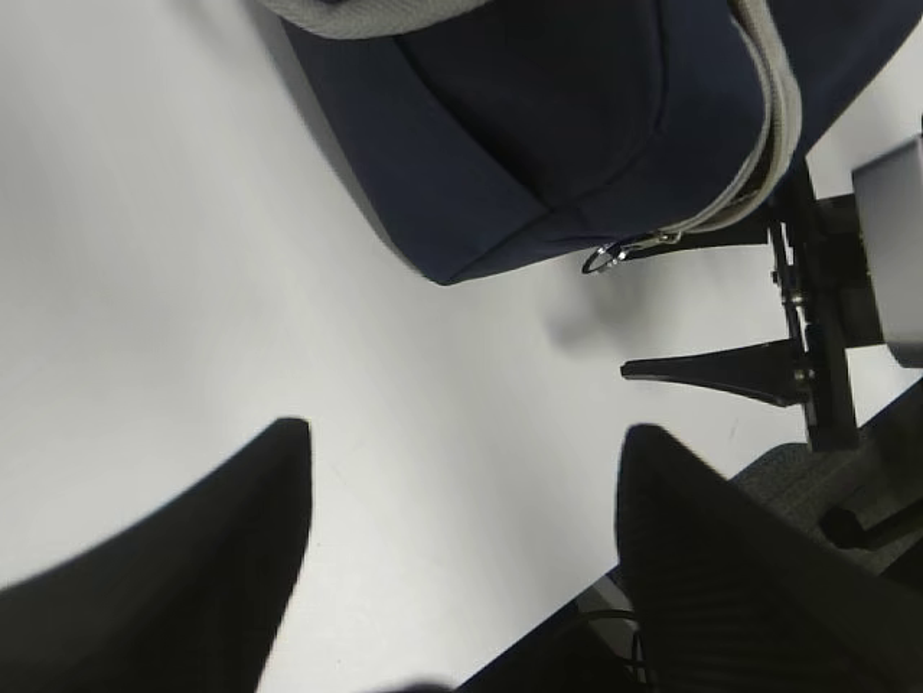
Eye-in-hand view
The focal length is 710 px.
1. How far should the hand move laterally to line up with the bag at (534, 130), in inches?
0.7 inches to the right, roughly.
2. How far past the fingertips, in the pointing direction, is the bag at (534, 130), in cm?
Around 12.6 centimeters forward.
